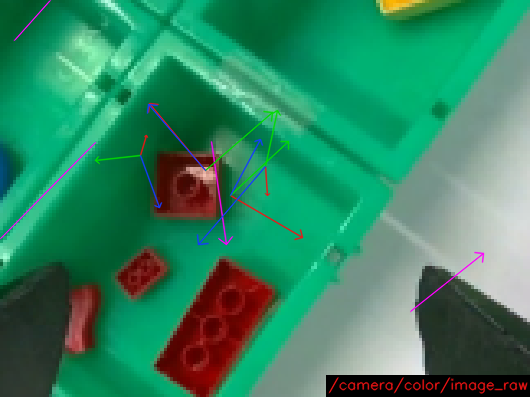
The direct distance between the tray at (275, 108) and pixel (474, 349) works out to eighteen centimetres.
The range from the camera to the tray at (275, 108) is twenty-eight centimetres.
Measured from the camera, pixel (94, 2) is twenty-nine centimetres away.
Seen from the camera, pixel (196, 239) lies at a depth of thirty-five centimetres.
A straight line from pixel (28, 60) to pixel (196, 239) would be fourteen centimetres long.
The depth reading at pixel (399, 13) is thirty-four centimetres.
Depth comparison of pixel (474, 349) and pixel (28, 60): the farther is pixel (28, 60).
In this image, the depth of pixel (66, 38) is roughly thirty-seven centimetres.
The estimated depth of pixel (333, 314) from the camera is thirty-five centimetres.
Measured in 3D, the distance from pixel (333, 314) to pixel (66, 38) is twenty-one centimetres.
